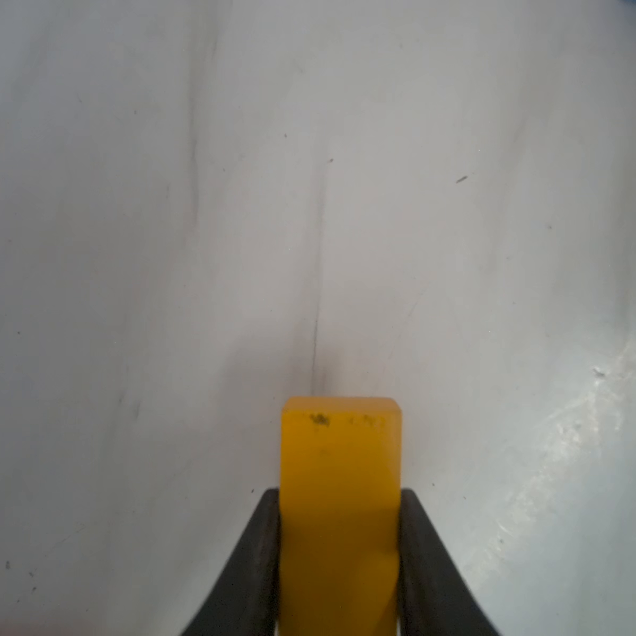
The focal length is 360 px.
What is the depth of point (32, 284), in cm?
13.8
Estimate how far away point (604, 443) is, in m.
0.118
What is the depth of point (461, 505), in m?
0.122
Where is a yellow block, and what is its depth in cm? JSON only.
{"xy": [338, 433], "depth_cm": 7.8}
